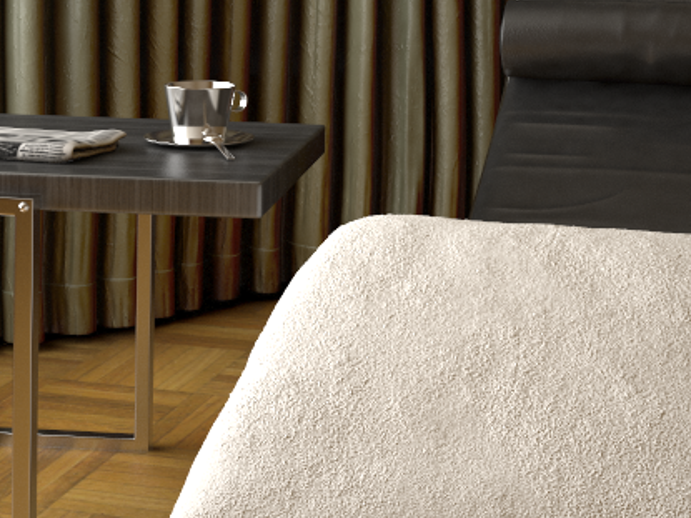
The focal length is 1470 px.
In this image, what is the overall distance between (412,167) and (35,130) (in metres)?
1.38

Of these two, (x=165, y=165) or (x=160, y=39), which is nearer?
(x=165, y=165)

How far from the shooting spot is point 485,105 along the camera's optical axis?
328 cm

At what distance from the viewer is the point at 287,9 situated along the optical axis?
10.2 ft

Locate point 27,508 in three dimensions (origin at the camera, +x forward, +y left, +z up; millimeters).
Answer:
(1849, 374, -287)

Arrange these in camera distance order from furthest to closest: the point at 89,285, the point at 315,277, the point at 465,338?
the point at 89,285, the point at 315,277, the point at 465,338

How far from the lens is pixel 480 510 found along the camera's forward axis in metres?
1.17

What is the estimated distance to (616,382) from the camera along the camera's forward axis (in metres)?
1.27

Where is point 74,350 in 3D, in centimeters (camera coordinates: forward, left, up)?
(291, 51, -17)

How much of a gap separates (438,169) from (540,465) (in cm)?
212

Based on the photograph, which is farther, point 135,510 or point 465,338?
point 135,510

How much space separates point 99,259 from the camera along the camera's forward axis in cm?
299

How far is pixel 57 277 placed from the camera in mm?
2921

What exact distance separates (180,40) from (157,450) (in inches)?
37.8

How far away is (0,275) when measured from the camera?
9.48 feet

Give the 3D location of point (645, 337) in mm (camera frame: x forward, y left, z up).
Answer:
(1321, -265, -69)

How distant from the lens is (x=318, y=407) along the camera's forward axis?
1.29m

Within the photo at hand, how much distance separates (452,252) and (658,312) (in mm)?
226

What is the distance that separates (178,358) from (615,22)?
1073 millimetres

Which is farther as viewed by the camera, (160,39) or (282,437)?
(160,39)

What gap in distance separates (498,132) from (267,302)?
1.02 metres

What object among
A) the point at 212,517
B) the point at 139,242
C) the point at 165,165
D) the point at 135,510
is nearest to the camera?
the point at 212,517

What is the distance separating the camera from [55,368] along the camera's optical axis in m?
2.79
